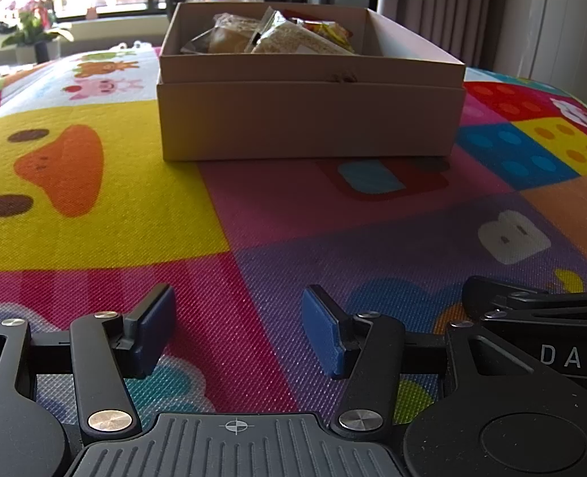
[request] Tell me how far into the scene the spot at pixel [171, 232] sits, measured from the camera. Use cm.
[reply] 20.4
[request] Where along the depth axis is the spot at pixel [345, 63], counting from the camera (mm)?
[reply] 236
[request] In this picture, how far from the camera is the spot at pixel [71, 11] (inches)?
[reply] 83.9
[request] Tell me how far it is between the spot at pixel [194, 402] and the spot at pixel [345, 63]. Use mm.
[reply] 199
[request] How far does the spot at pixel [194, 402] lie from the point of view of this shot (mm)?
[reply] 132
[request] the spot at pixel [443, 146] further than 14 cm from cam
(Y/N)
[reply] Y
